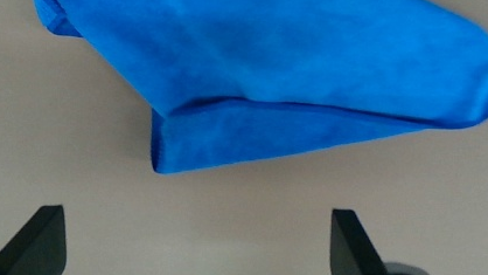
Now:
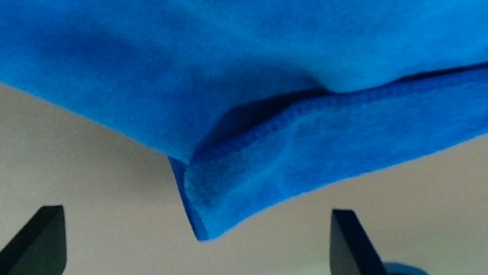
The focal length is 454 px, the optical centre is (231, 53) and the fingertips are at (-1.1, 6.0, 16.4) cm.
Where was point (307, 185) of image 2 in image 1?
[224, 159]
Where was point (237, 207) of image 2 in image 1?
[183, 156]
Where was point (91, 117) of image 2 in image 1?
[128, 77]
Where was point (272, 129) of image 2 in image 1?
[214, 108]
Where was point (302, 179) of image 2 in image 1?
[223, 153]
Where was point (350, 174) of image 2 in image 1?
[249, 158]
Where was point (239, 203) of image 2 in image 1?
[185, 153]
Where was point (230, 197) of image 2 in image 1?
[182, 144]
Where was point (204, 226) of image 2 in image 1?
[164, 156]
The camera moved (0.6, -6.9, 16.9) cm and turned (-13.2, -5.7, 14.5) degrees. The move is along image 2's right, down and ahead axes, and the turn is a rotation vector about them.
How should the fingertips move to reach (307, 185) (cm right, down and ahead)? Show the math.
Match in image 1: (224, 159)
Lens distortion: small
Corrected for the turn = (224, 159) rotated by (13.2, 5.7, -14.5) degrees = (282, 47)
Shift in y = 47 - 185 = -138 px
Pixels from centre = 47 - 53 = -6 px
Depth = (focal length * move down - pixels from centre * move ahead) / shift = (454 * (-6.9) - (-6) * 16.9) / (-138) = (-3132.6 - (-101.4)) / (-138) = -3031.2 / (-138) = 22.0 cm
Right of the camera = (x - centre x) * depth / focal length = (307 - 231) * 22.0 / 454 = 3.7 cm
Down from the camera = (y - centre y) * depth / focal length = (185 - 53) * 22.0 / 454 = 6.4 cm
Offset = (right, down, depth) - fingertips = (3.7, 6.4, 22.0) - (-1.1, 6.0, 16.4) = (4.8, 0.4, 5.6) cm
Is that point where the fingertips would close? no
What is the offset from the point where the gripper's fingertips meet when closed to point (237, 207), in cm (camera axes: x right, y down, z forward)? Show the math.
Match in image 1: (183, 156)
Lens distortion: small
Corrected for the turn = (183, 156) rotated by (13.2, 5.7, -14.5) degrees = (242, 53)
Shift in y = 53 - 207 = -154 px
Pixels from centre = 53 - 53 = 0 px
Depth = (focal length * move down - pixels from centre * move ahead) / shift = (454 * (-6.9) - 0 * 16.9) / (-154) = (-3132.6 - 0) / (-154) = -3132.6 / (-154) = 20.3 cm
Right of the camera = (x - centre x) * depth / focal length = (237 - 231) * 20.3 / 454 = 0.3 cm
Down from the camera = (y - centre y) * depth / focal length = (207 - 53) * 20.3 / 454 = 6.9 cm
Offset = (right, down, depth) - fingertips = (0.3, 6.9, 20.3) - (-1.1, 6.0, 16.4) = (1.4, 0.9, 3.9) cm
Is that point where the fingertips would close? no
